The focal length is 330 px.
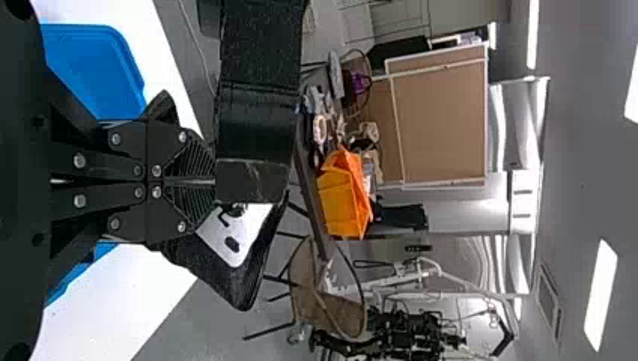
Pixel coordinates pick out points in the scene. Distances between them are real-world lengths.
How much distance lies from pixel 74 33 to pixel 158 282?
14.46 inches

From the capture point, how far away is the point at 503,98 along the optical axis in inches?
131.18

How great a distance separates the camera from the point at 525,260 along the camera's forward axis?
4.312 meters

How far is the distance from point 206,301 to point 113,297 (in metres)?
1.473

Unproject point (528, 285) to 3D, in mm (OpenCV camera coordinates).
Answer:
(2805, 1448, 4424)

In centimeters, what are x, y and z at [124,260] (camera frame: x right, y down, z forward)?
(-28.9, 11.9, 47.1)

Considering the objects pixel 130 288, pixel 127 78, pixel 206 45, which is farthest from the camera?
pixel 206 45

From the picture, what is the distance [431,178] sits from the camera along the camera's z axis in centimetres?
347.5

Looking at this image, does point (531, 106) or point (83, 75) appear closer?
point (83, 75)

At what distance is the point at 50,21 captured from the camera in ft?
1.259

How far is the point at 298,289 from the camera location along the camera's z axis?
5.781 ft

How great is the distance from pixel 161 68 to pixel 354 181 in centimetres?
88.9

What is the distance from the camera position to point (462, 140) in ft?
10.655

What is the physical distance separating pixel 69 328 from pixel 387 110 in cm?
320.0

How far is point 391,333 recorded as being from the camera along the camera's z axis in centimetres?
281.9

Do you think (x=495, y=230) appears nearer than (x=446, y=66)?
No

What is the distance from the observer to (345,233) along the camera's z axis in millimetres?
1406

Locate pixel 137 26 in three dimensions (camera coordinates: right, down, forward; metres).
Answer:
(-0.290, -0.239, 0.505)

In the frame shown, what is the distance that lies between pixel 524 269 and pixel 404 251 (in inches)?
62.95

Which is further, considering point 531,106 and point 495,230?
point 495,230

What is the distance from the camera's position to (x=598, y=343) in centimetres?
308.5

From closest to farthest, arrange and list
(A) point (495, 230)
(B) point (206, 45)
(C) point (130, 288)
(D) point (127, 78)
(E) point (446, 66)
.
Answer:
(D) point (127, 78) < (C) point (130, 288) < (B) point (206, 45) < (E) point (446, 66) < (A) point (495, 230)

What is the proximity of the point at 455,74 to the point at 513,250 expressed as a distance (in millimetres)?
2626
